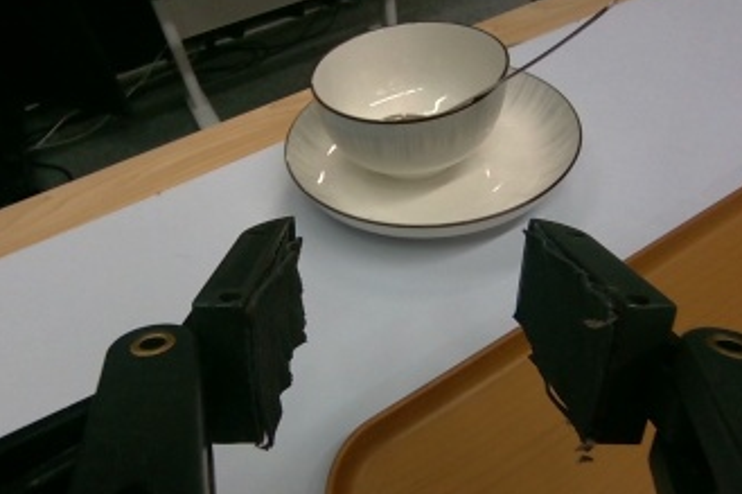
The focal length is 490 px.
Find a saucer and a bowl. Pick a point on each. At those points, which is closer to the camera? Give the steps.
Saucer: pixel (456, 201), depth ≈ 29.7 cm
Bowl: pixel (395, 80), depth ≈ 33.0 cm
Depths: 29.7 < 33.0
Closer: saucer
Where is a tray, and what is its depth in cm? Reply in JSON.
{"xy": [465, 450], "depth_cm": 19.9}
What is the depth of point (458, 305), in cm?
25.2
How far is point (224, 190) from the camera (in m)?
0.345
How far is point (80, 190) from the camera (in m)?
0.401
